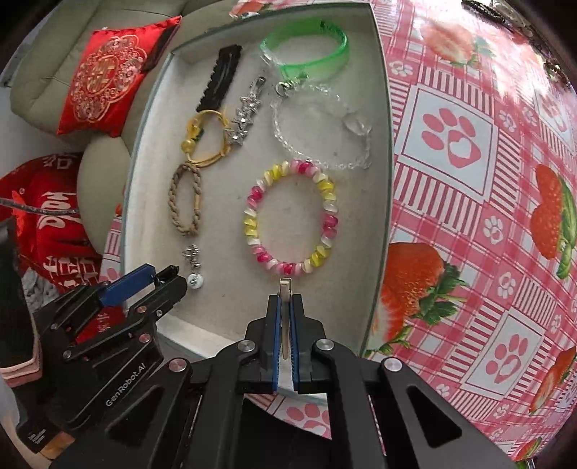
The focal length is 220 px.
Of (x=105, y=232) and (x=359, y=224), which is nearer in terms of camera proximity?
(x=359, y=224)

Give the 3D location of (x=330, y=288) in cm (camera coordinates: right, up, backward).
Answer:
(3.0, -2.6, -13.5)

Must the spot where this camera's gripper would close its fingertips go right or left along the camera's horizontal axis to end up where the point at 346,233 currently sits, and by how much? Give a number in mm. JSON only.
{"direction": "right", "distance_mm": 37}

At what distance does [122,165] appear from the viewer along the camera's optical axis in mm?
390

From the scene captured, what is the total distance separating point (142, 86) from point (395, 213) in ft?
2.11

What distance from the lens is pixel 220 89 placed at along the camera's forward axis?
6.14 inches

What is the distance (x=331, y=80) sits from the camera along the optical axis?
0.416ft

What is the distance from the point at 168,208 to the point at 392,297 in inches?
7.72

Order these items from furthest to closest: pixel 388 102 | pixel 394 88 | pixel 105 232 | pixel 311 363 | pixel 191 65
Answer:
pixel 105 232
pixel 191 65
pixel 394 88
pixel 388 102
pixel 311 363

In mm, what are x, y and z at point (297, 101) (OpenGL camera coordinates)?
(11, 105, -137)

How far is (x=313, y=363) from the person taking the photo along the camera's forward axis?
7.0 cm

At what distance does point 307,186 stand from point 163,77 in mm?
203

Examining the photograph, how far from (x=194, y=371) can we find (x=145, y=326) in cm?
6.6

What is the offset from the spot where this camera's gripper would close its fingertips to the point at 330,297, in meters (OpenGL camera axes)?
(0.029, 0.004, -0.006)

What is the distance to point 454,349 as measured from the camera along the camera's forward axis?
109mm

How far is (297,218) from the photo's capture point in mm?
141

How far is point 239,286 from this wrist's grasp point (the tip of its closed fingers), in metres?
0.04

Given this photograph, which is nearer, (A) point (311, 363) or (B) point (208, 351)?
(A) point (311, 363)

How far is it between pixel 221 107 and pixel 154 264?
0.16 meters

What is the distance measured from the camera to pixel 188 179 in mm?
173

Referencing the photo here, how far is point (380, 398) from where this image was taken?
5.5 cm

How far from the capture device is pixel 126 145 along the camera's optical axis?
1.357 ft

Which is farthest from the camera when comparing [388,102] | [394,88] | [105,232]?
[105,232]

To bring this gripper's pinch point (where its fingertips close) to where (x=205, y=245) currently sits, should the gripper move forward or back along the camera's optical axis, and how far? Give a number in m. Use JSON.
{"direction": "forward", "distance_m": 0.039}

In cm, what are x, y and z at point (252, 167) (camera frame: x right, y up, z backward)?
(-2.1, 5.6, -15.1)
